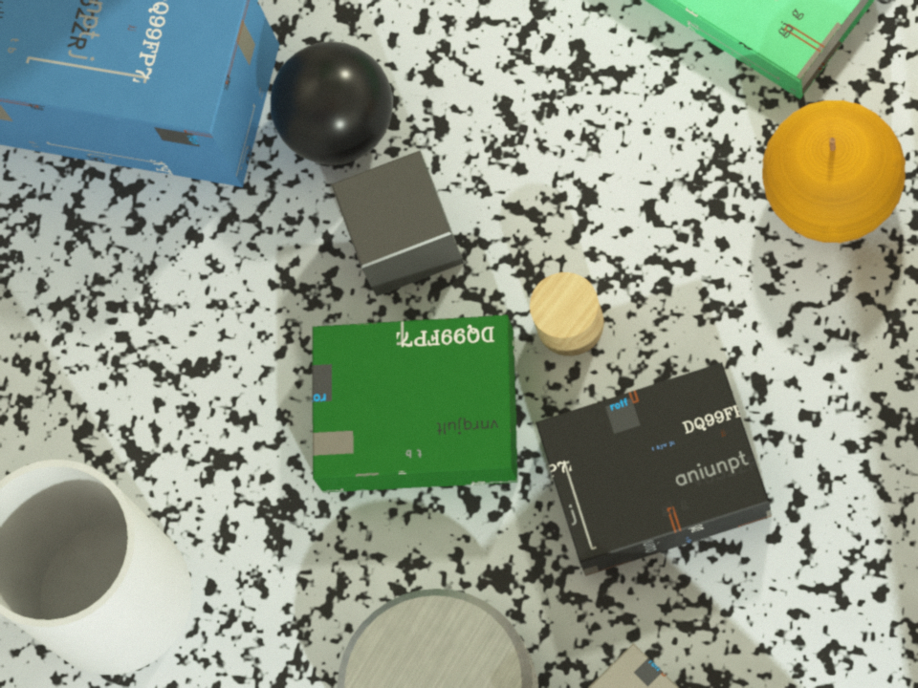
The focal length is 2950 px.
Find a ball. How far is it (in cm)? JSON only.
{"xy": [331, 102], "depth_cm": 133.2}
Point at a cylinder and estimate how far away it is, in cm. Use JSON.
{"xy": [566, 313], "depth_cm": 131.5}
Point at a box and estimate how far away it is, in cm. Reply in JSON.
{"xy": [414, 404], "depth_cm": 131.4}
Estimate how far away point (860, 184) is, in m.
1.287
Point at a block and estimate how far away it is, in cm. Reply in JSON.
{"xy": [397, 224], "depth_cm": 132.2}
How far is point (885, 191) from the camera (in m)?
1.294
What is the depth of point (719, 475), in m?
1.284
